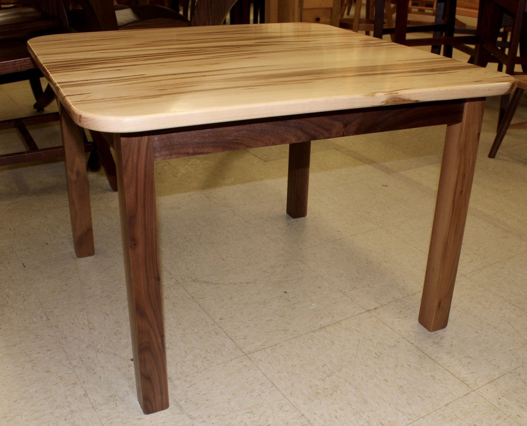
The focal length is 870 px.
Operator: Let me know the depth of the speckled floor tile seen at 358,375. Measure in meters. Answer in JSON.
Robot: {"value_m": 1.64}
